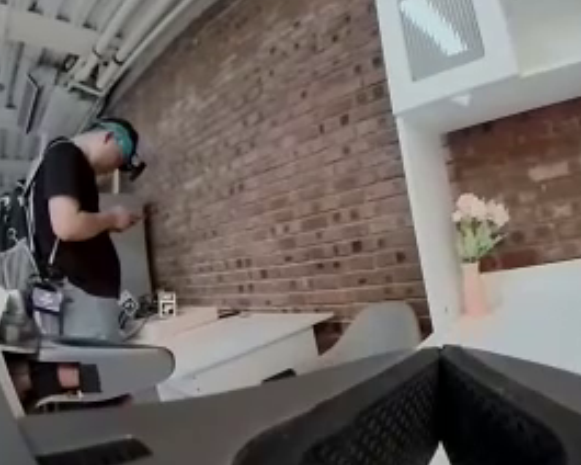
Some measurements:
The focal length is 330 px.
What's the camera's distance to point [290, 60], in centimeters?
140.8 centimeters

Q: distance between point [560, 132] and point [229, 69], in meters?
1.654 meters

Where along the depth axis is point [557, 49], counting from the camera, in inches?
22.4 inches

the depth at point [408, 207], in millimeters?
1029 millimeters

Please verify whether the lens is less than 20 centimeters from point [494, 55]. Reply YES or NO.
NO

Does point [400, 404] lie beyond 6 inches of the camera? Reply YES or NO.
NO

